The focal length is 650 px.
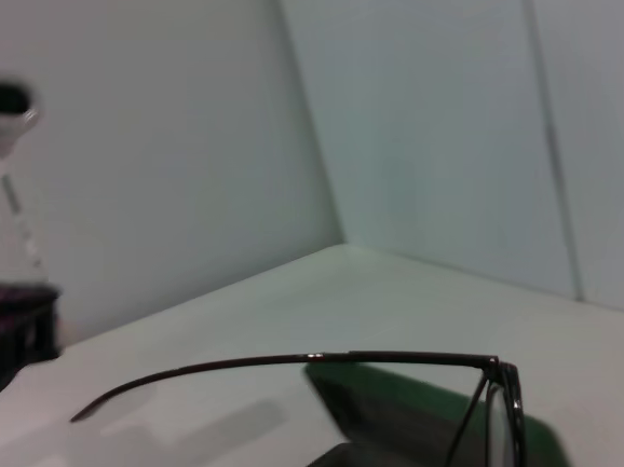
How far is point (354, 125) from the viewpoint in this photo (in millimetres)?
789

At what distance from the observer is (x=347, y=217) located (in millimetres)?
899

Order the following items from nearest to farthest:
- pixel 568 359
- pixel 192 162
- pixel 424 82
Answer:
pixel 568 359
pixel 424 82
pixel 192 162

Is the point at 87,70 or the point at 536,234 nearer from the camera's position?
the point at 536,234

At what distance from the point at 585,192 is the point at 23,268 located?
56.5 cm

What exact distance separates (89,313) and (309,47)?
1.355ft

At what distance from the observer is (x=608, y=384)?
447 millimetres

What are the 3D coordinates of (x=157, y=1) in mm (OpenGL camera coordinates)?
(-175, 262, -750)

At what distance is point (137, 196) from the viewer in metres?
0.77

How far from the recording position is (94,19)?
718mm

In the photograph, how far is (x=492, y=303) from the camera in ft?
2.02

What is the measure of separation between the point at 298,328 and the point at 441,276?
16.9 cm

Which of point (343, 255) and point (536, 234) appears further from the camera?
point (343, 255)

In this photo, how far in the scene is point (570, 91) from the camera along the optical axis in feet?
1.61

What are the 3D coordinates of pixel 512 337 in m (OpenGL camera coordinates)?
(0.167, -0.087, -0.543)

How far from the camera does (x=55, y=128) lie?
712mm

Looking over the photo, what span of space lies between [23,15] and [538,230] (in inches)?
21.71
